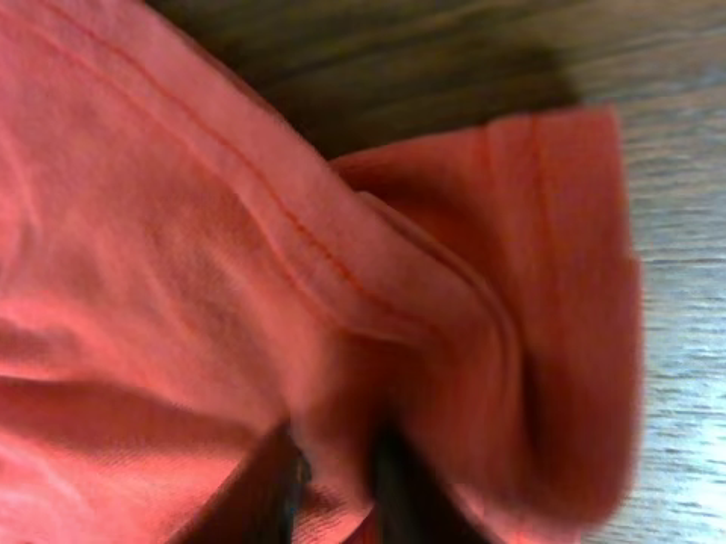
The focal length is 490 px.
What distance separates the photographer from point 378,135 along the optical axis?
7.8cm

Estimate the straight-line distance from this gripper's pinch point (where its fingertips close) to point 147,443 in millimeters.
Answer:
43

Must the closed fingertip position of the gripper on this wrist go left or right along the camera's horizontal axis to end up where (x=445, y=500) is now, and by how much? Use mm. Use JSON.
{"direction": "right", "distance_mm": 16}

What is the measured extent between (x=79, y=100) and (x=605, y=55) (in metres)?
0.088

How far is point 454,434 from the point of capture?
0.087 metres

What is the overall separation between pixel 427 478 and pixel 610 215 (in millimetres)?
46

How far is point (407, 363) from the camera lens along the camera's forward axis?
88 millimetres

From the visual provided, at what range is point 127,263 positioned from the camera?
0.312 ft

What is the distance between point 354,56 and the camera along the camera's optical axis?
0.245 feet

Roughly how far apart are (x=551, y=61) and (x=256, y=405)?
0.255 feet

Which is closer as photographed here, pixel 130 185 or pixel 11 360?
pixel 130 185

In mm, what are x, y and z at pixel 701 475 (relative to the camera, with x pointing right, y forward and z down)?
(56, 85, 34)

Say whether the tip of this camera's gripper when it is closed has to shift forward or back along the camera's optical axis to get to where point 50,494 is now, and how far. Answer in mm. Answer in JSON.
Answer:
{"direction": "forward", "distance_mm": 28}

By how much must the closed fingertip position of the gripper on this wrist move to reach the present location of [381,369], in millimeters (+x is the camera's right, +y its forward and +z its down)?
(9, -6, -17)

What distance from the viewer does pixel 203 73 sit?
81 mm

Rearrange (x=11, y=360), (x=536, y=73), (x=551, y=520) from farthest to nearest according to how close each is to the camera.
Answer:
(x=11, y=360)
(x=551, y=520)
(x=536, y=73)

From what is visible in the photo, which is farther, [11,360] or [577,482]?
[11,360]

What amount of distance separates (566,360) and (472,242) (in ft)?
0.080

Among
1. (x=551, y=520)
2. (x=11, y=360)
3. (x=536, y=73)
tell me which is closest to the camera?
(x=536, y=73)

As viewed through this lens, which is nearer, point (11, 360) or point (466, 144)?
point (466, 144)

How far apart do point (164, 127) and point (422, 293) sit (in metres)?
0.055

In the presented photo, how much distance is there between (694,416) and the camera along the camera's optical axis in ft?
0.265

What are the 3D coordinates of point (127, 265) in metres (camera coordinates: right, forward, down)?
(-0.047, 0.095, -0.001)

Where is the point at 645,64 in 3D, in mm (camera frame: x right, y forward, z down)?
(36, 64, -26)

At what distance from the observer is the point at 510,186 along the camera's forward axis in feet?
0.246

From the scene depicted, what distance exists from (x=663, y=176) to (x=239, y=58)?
66 mm

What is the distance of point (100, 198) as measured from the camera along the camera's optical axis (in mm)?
93
